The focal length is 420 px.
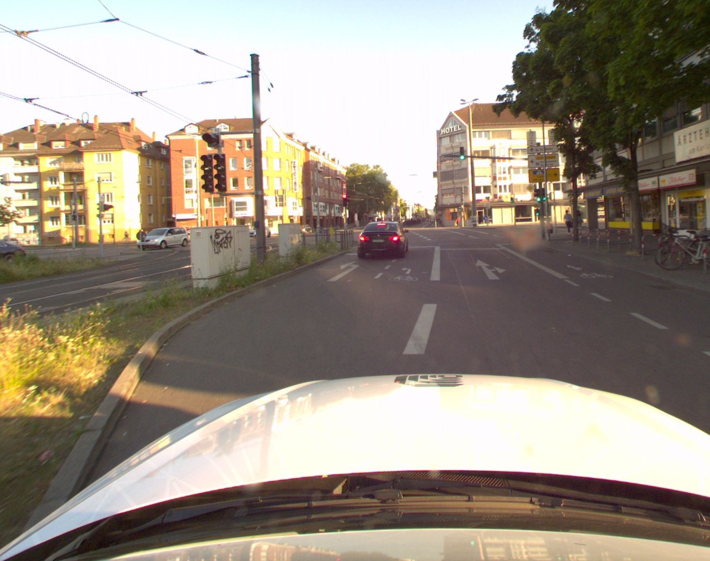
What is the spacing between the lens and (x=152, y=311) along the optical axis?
26.2 ft

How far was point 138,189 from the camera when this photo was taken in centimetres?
7660

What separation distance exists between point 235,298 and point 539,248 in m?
14.9

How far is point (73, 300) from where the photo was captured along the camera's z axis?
10.3 meters

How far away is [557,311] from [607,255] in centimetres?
920

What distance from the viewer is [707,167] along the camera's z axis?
43.7 ft

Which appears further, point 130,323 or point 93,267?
point 93,267

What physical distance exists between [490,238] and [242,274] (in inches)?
859

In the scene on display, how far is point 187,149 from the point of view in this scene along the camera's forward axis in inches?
2794

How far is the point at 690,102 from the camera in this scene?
8.04 metres

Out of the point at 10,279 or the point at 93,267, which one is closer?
the point at 10,279

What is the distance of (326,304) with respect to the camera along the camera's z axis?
8256 mm

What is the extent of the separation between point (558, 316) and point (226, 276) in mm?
7227

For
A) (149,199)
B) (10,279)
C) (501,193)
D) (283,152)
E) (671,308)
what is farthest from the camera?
(149,199)

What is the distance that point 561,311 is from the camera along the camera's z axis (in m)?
6.68

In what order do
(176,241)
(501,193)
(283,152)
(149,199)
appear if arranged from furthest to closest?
1. (149,199)
2. (283,152)
3. (501,193)
4. (176,241)

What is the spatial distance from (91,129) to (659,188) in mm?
90077

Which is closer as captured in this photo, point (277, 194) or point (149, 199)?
point (277, 194)

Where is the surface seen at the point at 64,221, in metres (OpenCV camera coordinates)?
(-46.98, -10.35, 77.40)

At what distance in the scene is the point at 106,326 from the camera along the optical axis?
248 inches

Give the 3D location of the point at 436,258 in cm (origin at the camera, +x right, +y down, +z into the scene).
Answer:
(327, -87, 1617)

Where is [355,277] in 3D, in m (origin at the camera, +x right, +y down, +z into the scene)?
(0.09, -0.12, 11.82)

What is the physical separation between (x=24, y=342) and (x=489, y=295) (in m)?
6.81
